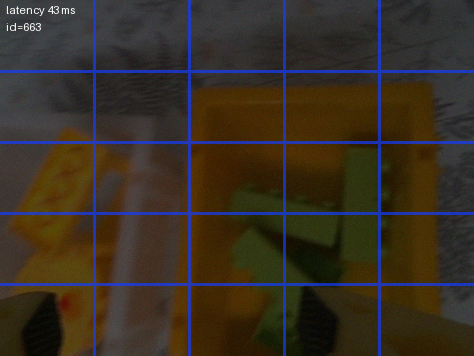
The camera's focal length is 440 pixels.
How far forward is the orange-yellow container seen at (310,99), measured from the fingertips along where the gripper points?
about 14.1 cm
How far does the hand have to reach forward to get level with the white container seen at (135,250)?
about 11.9 cm
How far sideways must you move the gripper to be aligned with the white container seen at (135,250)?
left 2.1 cm
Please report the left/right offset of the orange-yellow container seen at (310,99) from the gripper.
right 7.0 cm
